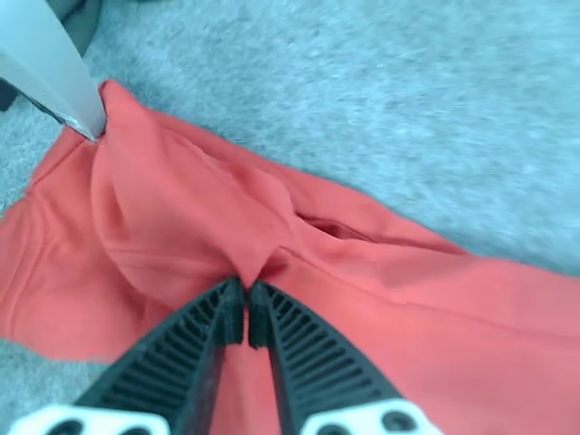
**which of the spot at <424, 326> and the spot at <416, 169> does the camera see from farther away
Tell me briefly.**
Probably the spot at <416, 169>.

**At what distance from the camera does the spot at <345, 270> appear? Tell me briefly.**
177 mm from the camera.

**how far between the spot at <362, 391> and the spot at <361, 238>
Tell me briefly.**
About 109 mm, straight-line.

